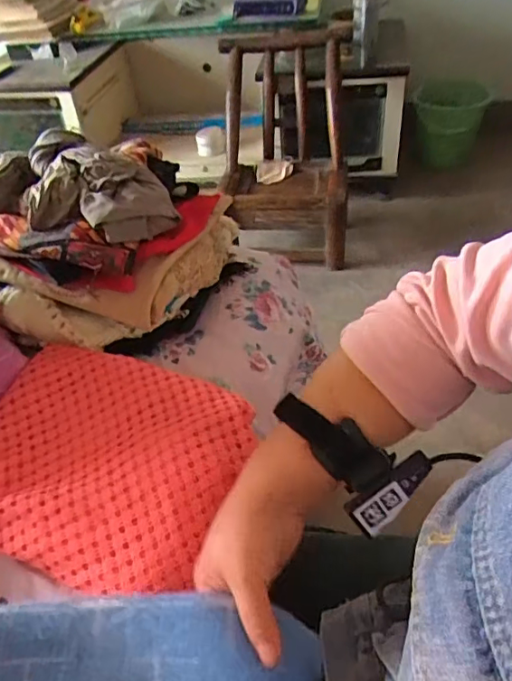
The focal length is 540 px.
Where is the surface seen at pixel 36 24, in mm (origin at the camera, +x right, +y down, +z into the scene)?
(-597, -861, 1460)

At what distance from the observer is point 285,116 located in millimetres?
1465

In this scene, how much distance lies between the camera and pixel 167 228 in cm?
54.3

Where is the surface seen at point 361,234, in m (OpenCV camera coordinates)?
(0.307, -0.310, 1.565)

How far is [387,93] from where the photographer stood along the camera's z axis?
151.9 cm

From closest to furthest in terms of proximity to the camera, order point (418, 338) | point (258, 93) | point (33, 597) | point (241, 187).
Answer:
1. point (418, 338)
2. point (33, 597)
3. point (241, 187)
4. point (258, 93)

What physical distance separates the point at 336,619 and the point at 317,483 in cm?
13.9

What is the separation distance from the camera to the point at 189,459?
0.425m

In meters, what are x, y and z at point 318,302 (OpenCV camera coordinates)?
(0.171, -0.104, 1.455)

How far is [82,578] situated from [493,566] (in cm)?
30.2

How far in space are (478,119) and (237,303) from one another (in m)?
1.573

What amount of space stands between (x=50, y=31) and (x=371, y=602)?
1.608 m

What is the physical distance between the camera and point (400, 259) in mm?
1644

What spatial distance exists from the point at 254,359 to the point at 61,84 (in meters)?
1.443

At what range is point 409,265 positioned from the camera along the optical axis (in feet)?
5.470

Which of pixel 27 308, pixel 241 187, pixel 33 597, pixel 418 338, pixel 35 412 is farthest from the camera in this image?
pixel 241 187

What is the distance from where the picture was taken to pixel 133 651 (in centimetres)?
35.0

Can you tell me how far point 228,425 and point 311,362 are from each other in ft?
0.908

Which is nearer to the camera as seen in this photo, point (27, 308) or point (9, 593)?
point (9, 593)

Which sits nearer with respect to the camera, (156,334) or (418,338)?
(418,338)

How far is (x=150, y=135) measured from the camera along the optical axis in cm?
200.7

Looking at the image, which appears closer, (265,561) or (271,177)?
(265,561)

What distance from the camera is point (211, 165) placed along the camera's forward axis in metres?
1.836
